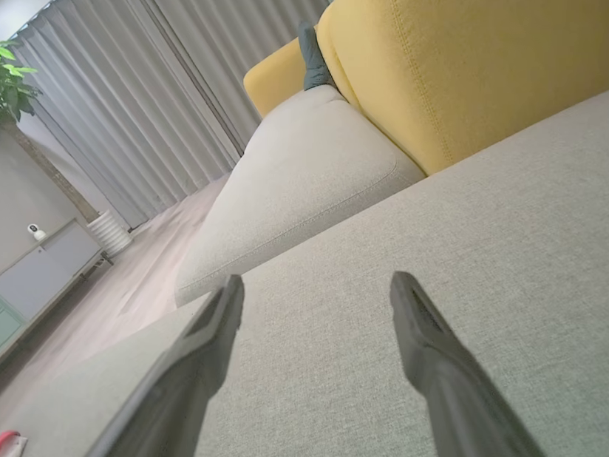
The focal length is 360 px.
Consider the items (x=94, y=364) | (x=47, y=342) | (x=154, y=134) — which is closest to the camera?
(x=94, y=364)

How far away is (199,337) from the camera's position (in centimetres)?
8.2

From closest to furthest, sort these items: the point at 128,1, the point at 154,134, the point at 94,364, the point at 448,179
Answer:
the point at 448,179 → the point at 94,364 → the point at 128,1 → the point at 154,134

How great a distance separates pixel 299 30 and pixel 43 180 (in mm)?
2663

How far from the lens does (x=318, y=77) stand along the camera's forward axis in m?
2.33

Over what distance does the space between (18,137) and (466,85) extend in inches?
144.53

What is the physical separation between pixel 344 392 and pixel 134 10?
4.07 m

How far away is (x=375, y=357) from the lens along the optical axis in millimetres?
242

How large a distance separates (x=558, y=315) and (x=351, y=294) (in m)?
0.15

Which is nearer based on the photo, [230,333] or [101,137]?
[230,333]

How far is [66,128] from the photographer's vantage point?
3784 mm

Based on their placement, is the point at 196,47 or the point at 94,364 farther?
the point at 196,47

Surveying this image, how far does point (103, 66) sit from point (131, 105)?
403mm

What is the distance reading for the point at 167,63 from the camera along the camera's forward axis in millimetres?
3541

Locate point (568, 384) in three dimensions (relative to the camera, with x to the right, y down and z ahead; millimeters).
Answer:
(132, 77, 170)

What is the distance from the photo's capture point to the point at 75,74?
141.27 inches

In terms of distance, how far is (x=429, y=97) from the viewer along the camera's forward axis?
0.54m

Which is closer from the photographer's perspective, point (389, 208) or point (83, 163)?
point (389, 208)

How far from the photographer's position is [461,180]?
15.37 inches

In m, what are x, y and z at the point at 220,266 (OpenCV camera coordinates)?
(-0.162, 0.074, 0.703)

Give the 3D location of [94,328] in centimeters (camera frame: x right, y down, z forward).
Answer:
(-115.2, 54.9, 196.2)

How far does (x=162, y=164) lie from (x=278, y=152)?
314.1 cm

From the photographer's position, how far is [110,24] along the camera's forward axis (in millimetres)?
3418
